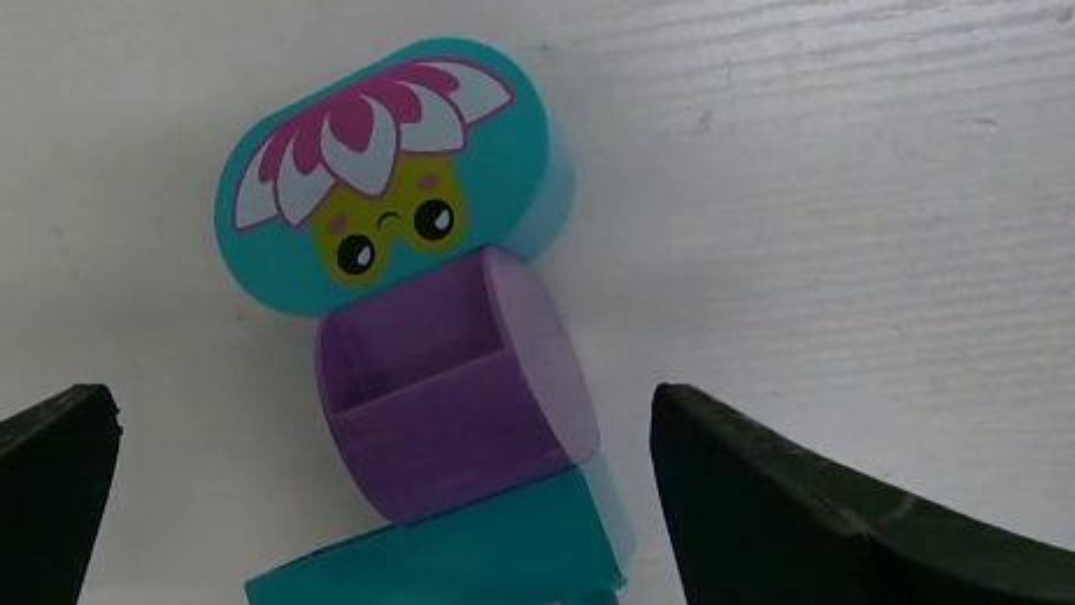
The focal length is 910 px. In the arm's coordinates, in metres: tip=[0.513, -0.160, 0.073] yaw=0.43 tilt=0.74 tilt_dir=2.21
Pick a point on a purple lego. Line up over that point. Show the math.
Purple lego: pixel (447, 373)
Spot straight below the gripper: (375, 403)
Gap right in the image ≈ 0.013 m
Gap up in the image ≈ 0.006 m
Image right, in the arm's axes = (cos(yaw), sin(yaw)) = (cos(0.43), sin(0.43)) = (0.909, 0.417)
Image up, in the arm's axes = (-sin(yaw), cos(yaw)) = (-0.417, 0.909)
Move = gap right * image right + gap up * image up = 0.013 * (0.909, 0.417) + 0.006 * (-0.417, 0.909) = (0.009, 0.011) m
New position = tip + move = (0.513, -0.160) + (0.009, 0.011) = (0.522, -0.149) m
Length of the move = sqrt(0.009^2 + 0.011^2) = 0.014 m
Already lined up (within 0.02 m)? 0.014 < 0.02, so yes
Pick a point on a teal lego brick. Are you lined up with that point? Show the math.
Teal lego brick: pixel (480, 568)
Spot straight below the gripper: (375, 403)
Gap right in the image ≈ 0.018 m
Gap up in the image ≈ -0.026 m
Image right, in the arm's axes = (cos(yaw), sin(yaw)) = (cos(0.43), sin(0.43)) = (0.909, 0.417)
Image up, in the arm's axes = (-sin(yaw), cos(yaw)) = (-0.417, 0.909)
Move = gap right * image right + gap up * image up = 0.018 * (0.909, 0.417) + (-0.026) * (-0.417, 0.909) = (0.027, -0.016) m
New position = tip + move = (0.513, -0.160) + (0.027, -0.016) = (0.540, -0.176) m
Length of the move = sqrt(0.027^2 + (-0.016)^2) = 0.031 m
Lined up (within 0.02 m)? 0.031 >= 0.02, so no
